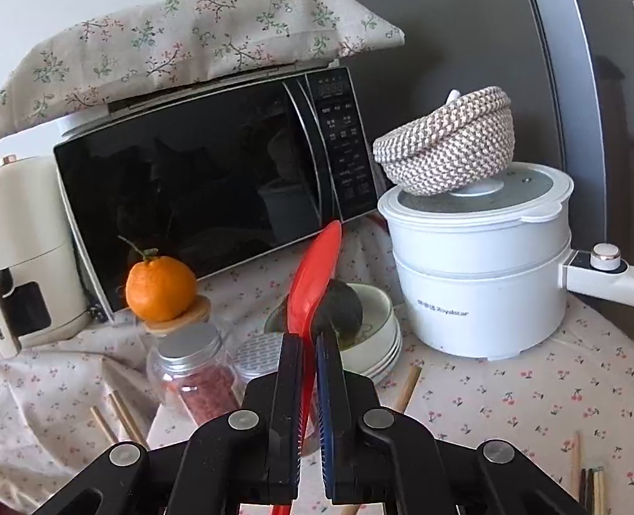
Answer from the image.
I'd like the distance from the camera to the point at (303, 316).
12.2 cm.
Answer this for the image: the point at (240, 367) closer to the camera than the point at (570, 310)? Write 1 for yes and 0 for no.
1
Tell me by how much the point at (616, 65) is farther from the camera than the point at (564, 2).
6.2 cm.
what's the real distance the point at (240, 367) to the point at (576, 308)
42.5 cm.
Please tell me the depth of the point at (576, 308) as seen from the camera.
42.6 cm.
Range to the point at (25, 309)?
44.8 cm.
